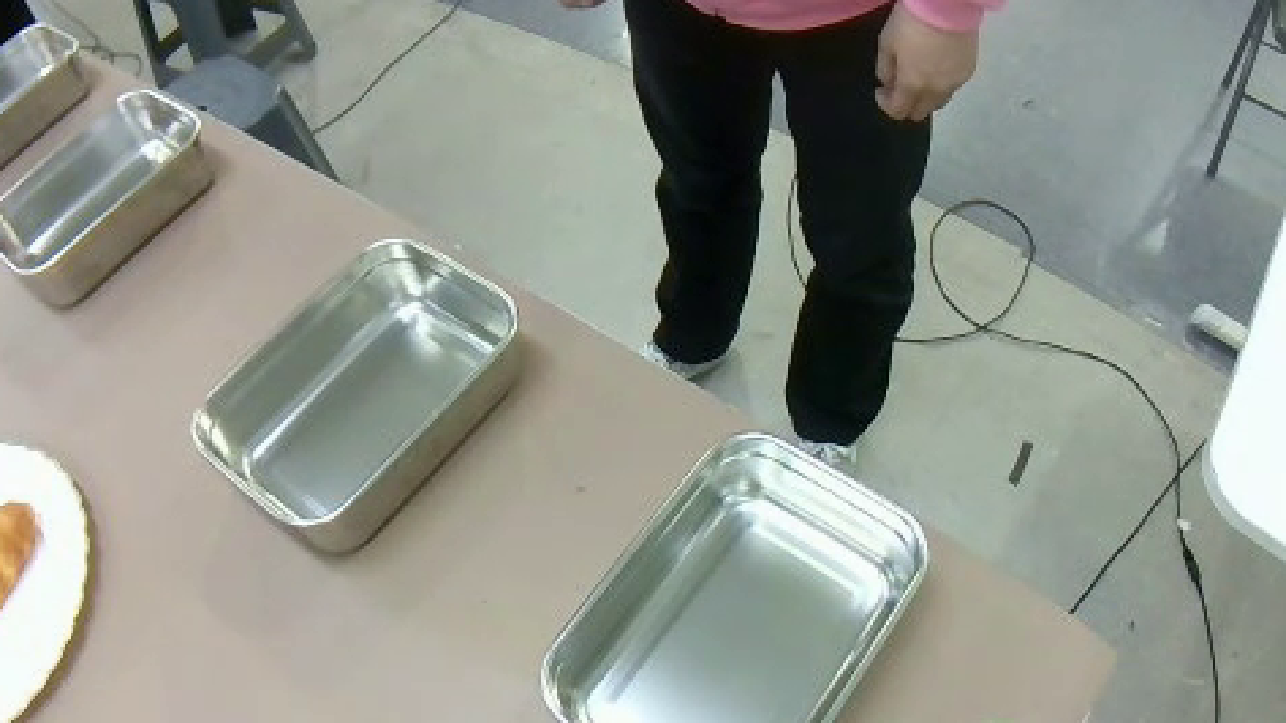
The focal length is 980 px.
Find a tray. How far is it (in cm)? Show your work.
Pixel: (721, 648)
Endpoints: (630, 546), (844, 699)
Size in the image = sqrt((844 - 630)**2 + (699 - 546)**2) = 263 px
True size ~ 13.0 cm
Distance from the camera = focal length * true size / size in the image = 980 * 13.0 / 263 = 48.4 cm
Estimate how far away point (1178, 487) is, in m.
1.536
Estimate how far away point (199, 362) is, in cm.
62.2
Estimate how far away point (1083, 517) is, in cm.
152.0
